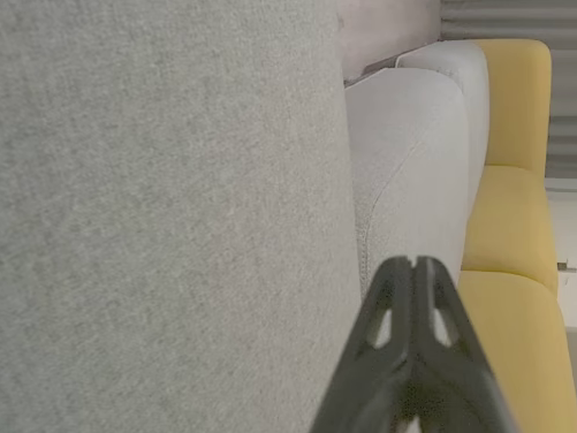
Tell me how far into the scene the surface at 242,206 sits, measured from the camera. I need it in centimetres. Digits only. 22.4
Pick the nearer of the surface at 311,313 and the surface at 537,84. surface at 311,313
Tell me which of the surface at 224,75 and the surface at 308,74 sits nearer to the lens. surface at 224,75
